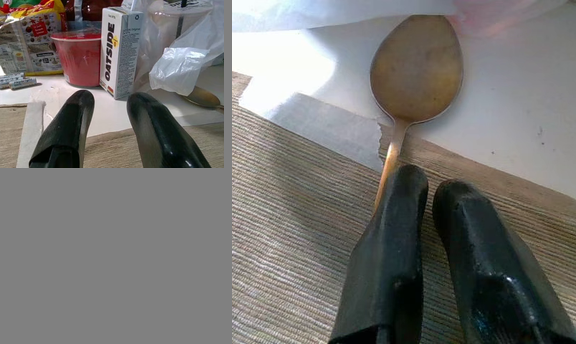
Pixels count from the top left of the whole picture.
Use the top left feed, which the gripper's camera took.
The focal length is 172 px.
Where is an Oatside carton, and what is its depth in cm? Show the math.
Location: (119, 50)
Opposite edges: (115, 99), (123, 8)
Apparent size = √((123 - 115)² + (99 - 8)²) = 91 px
Actual size ≈ 12.2 cm
Distance from the camera = focal length · actual size / apparent size = 172 · 12.2 / 91 = 23.1 cm
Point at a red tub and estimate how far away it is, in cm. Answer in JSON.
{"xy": [80, 57], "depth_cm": 26.0}
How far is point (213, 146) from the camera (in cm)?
15.7
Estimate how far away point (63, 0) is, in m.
0.393
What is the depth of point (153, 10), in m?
0.223
